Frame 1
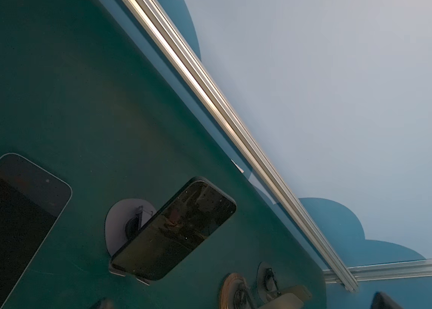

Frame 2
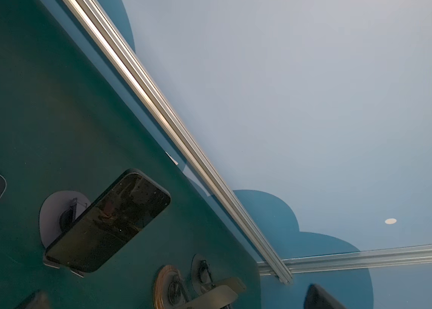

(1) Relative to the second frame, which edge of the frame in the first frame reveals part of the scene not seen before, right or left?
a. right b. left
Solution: b
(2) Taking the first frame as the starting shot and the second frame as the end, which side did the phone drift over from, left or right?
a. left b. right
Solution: b
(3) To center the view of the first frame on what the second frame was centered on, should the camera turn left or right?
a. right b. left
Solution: a
